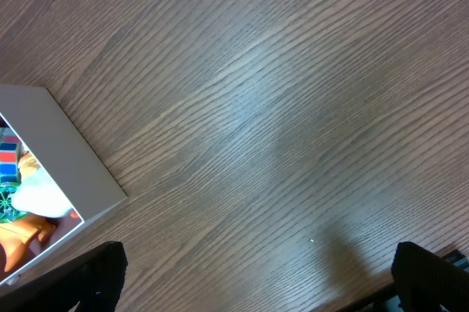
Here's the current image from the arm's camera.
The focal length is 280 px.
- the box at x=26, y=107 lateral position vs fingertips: Left by 27.7 cm
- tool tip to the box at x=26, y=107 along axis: 25.6 cm
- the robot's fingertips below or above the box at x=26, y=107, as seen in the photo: Below
